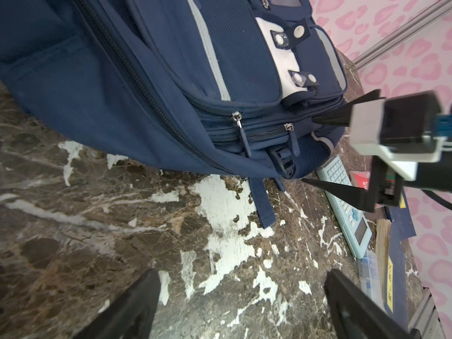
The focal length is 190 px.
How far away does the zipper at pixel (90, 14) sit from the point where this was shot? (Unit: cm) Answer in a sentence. As far as I can tell, the zipper at pixel (90, 14) is 11.1 centimeters from the camera.
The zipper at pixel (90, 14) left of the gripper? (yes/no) yes
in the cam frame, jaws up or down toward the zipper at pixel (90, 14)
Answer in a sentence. Going by the hand-eye camera, the hand must shift toward the zipper at pixel (90, 14) up.
